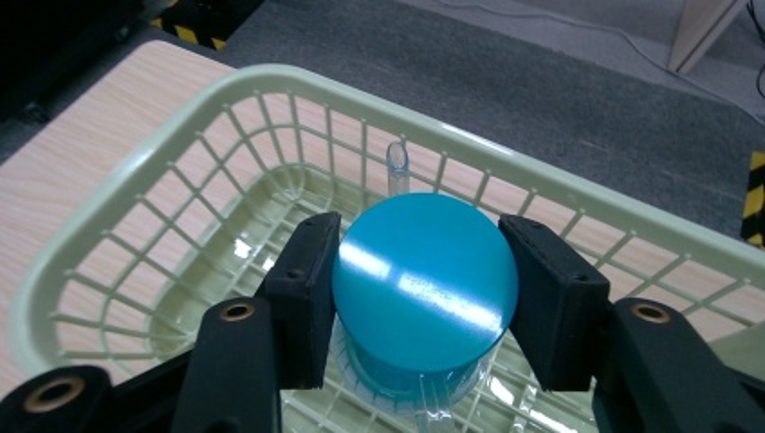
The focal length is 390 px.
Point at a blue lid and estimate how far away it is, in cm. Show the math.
Pixel: (426, 275)
Endpoints: (332, 283), (516, 283)
Size in the image = 516 - 332 = 184 px
Physical size ≈ 3.8 cm
Distance from the camera = focal length * physical size / size in the image = 390 * 3.8 / 184 = 8.1 cm
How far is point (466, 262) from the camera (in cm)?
8.0
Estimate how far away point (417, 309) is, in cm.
7.6
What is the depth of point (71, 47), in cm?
127.3
